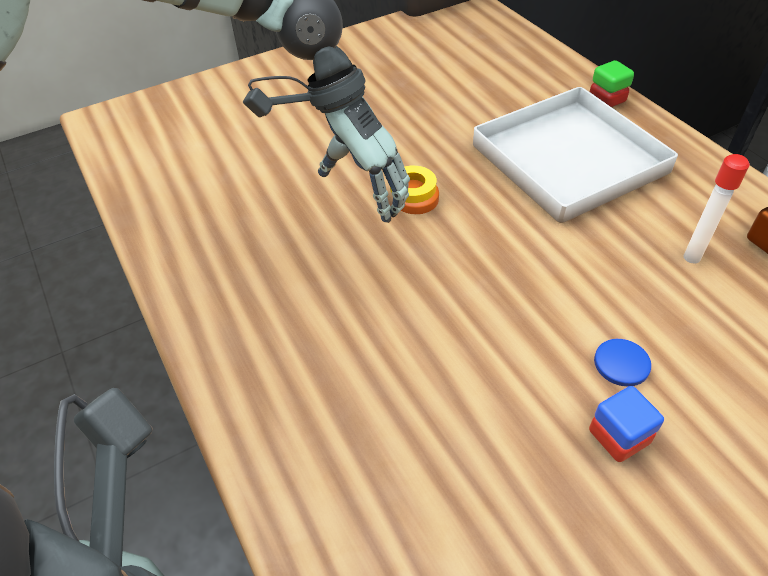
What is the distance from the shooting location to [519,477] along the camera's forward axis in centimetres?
68.7

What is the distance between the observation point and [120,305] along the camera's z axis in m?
1.884

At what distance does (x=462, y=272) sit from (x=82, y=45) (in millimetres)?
2063

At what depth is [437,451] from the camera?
0.709 m

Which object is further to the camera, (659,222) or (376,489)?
(659,222)

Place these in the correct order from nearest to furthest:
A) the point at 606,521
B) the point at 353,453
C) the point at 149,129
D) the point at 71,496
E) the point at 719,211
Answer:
1. the point at 606,521
2. the point at 353,453
3. the point at 719,211
4. the point at 149,129
5. the point at 71,496

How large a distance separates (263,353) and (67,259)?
1473mm

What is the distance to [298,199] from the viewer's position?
98.5cm

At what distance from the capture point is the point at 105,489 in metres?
0.254

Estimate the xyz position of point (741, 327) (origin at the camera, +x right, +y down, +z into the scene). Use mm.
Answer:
(438, 48, 806)

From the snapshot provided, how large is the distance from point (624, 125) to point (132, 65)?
6.704ft

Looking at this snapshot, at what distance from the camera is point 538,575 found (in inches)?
24.49

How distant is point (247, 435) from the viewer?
728 mm

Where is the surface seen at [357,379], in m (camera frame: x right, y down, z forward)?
(-0.031, 0.107, 0.772)

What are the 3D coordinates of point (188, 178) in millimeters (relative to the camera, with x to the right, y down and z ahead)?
(-304, -170, 1024)

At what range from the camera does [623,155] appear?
1.025 metres

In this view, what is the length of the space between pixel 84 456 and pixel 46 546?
5.057 ft

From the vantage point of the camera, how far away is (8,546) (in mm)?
182

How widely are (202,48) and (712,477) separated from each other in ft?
8.025

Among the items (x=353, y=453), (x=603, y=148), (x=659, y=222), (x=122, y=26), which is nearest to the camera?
(x=353, y=453)

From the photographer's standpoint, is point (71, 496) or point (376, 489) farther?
point (71, 496)

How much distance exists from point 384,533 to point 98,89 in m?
2.337

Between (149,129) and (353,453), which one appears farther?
(149,129)
